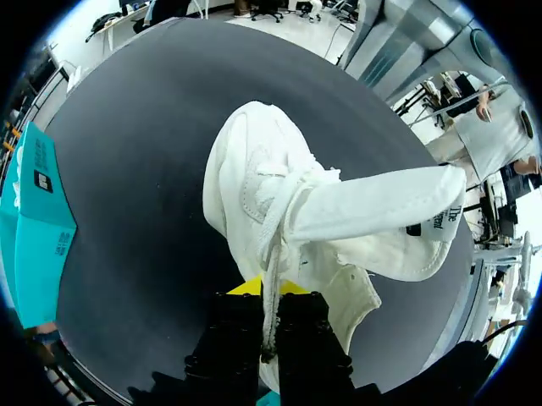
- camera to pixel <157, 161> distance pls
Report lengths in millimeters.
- 219 millimetres
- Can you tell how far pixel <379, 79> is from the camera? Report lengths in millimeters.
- 464 millimetres
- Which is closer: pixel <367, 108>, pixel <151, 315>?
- Pixel <151, 315>
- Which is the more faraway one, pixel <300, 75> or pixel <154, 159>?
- Pixel <300, 75>
